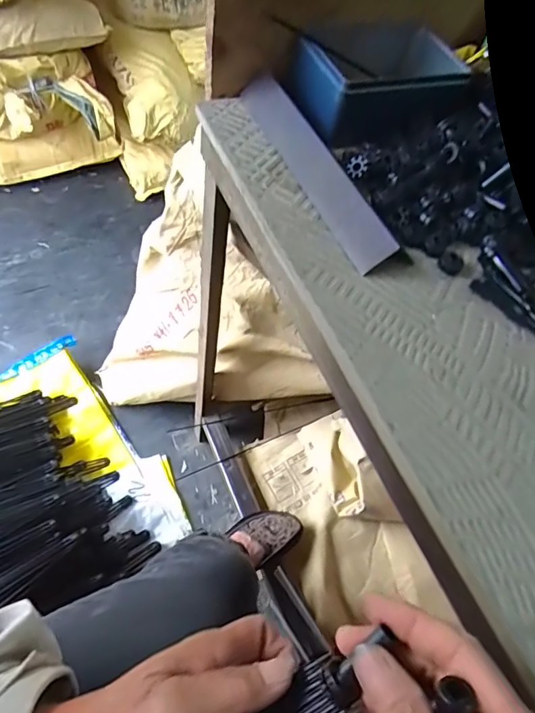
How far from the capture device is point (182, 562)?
0.445m

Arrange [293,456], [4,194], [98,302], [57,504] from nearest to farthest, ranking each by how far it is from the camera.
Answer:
[57,504]
[293,456]
[98,302]
[4,194]

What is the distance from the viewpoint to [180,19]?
147.5 centimetres

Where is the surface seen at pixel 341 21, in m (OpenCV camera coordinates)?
(0.070, -0.317, 0.465)

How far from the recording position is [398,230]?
412mm

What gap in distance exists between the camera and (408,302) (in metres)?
0.373

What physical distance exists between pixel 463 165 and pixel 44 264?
126.8cm

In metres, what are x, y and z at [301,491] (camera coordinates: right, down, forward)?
(0.068, 0.271, 0.986)

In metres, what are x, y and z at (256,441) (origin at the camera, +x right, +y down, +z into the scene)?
(-0.024, 0.182, 1.046)

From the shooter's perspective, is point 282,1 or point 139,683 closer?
point 139,683

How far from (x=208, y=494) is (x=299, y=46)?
0.871 metres

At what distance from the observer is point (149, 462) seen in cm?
108.6

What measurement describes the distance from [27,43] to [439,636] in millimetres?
1582

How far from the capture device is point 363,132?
46.2cm

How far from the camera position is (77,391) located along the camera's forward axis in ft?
3.729

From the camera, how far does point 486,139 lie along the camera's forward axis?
0.452 meters

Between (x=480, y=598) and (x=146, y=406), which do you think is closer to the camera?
(x=480, y=598)

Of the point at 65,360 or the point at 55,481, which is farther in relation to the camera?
the point at 65,360

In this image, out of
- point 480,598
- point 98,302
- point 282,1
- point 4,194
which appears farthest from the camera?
point 4,194

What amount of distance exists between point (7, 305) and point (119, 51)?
0.809 metres

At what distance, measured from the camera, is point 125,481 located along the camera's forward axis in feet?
3.465

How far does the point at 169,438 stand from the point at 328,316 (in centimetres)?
86.2

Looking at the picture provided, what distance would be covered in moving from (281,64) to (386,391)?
1.174 feet
